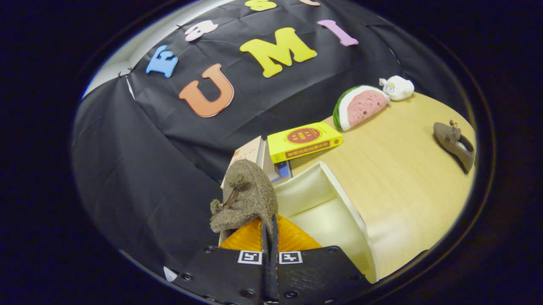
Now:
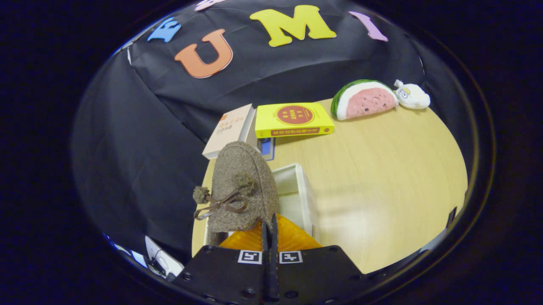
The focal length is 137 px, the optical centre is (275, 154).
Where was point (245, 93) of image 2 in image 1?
[252, 128]
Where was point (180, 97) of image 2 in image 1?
[190, 137]
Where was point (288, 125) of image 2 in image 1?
[299, 144]
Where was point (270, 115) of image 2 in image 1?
[281, 141]
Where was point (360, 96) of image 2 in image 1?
[355, 102]
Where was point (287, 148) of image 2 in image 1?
[304, 167]
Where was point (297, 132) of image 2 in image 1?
[310, 150]
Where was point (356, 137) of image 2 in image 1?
[366, 140]
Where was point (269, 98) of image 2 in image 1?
[276, 129]
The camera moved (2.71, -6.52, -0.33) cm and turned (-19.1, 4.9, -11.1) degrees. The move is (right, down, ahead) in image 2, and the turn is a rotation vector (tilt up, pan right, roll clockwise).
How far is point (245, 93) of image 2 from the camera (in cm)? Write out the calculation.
Same point in image 1: (252, 128)
Lens distortion: too large to triangulate
Estimated depth ≈ 67.2 cm
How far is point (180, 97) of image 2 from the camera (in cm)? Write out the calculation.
Same point in image 1: (190, 137)
Lens distortion: too large to triangulate
Estimated depth ≈ 64.4 cm
